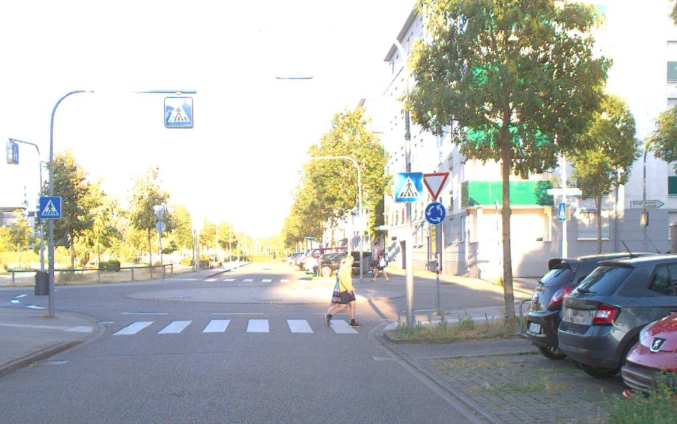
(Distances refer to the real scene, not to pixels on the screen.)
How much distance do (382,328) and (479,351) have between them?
21.2 feet

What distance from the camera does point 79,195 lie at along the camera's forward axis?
4771 centimetres

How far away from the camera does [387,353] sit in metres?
16.3

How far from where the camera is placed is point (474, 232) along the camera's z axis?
165 ft

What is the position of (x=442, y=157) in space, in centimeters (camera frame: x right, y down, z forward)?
(629, -311, 5769)

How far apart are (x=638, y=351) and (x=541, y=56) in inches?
396

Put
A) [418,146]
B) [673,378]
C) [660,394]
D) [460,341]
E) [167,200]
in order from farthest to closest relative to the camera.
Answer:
[418,146]
[167,200]
[460,341]
[673,378]
[660,394]

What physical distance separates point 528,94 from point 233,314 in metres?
12.4

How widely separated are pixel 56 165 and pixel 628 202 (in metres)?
29.3

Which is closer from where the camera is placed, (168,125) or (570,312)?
(570,312)

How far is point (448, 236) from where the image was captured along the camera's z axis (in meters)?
56.2

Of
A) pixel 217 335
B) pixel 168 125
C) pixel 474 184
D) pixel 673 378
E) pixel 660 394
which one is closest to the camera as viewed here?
pixel 660 394

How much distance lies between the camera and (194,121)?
26.4 metres

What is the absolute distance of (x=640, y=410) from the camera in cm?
678

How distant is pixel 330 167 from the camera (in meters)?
52.7

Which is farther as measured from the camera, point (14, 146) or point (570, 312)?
point (14, 146)

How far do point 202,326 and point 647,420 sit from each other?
1723 cm

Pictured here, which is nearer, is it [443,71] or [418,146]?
[443,71]

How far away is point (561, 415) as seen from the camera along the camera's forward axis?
9.30 m

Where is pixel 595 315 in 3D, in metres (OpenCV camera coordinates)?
(2.95, 1.14, 10.92)

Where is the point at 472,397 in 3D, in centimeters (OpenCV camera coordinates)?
(153, 202, 1074)

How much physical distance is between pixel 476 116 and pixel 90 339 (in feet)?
29.7

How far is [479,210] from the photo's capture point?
48594 millimetres
